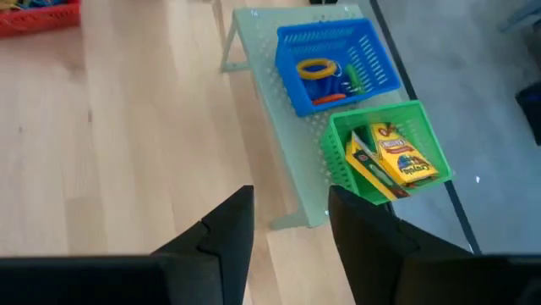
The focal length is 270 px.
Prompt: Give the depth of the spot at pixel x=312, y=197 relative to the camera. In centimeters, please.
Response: It's roughly 34.4 cm from the lens.

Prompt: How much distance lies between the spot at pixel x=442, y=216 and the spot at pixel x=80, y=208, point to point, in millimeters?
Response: Roughly 1836 mm.

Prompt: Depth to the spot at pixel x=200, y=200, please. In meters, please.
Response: The camera is 0.450 m from the spot at pixel x=200, y=200.

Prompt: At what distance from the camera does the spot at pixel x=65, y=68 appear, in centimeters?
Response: Close to 44.2 cm.

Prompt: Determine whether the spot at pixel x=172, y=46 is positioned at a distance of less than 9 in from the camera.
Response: No

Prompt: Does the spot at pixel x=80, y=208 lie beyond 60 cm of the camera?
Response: No

